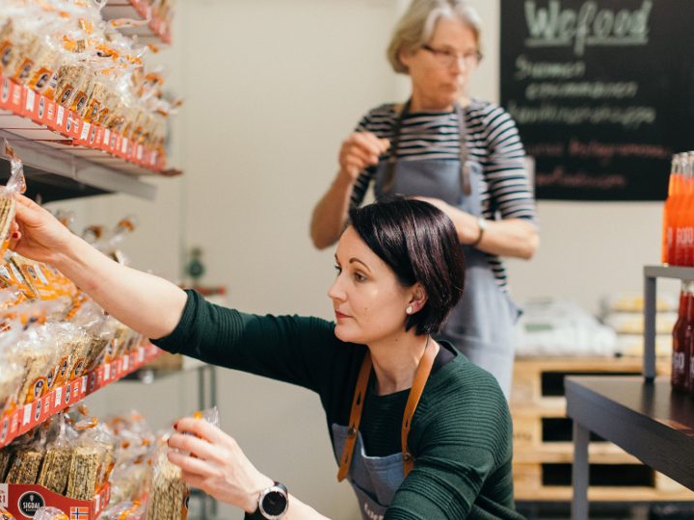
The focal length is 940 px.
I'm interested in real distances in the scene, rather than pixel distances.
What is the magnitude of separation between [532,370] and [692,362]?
1.50 metres

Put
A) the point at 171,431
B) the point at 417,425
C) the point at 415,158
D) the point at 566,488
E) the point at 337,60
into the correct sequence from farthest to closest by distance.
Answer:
the point at 337,60
the point at 566,488
the point at 415,158
the point at 171,431
the point at 417,425

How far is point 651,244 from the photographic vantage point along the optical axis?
4429mm

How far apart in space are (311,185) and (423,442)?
289 centimetres

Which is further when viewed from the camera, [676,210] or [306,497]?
[306,497]

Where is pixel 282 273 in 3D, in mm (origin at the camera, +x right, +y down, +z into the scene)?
(-312, 63, 4584)

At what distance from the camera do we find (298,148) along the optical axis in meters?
4.56

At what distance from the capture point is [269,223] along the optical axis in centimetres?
459

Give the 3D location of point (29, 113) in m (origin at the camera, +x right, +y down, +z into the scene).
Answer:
(-0.49, -0.23, 1.45)

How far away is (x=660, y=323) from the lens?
3961mm

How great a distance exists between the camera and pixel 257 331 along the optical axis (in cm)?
205

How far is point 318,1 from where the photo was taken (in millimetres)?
4525

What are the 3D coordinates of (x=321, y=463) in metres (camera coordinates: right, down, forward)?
(-0.12, 0.99, 4.58)

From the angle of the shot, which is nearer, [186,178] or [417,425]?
[417,425]

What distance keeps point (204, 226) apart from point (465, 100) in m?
2.12

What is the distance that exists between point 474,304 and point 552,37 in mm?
2159

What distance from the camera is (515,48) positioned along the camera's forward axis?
14.3 feet

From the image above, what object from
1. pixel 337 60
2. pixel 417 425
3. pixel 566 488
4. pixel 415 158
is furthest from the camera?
pixel 337 60

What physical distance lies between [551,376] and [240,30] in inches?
86.5

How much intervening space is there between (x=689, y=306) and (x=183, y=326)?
131 centimetres

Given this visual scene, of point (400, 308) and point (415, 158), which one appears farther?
point (415, 158)

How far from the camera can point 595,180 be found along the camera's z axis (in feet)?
14.3

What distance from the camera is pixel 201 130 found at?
4570 mm
